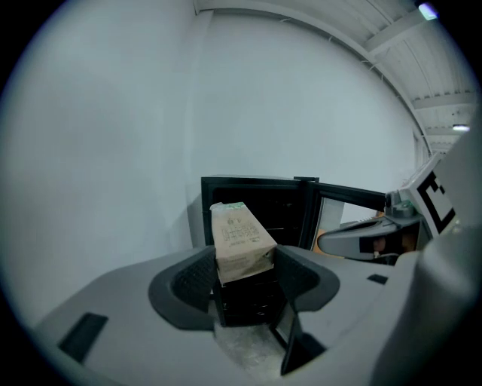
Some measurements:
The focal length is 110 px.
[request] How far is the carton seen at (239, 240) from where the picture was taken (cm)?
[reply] Looks like 9.8 cm.
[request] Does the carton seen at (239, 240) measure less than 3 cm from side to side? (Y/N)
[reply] N
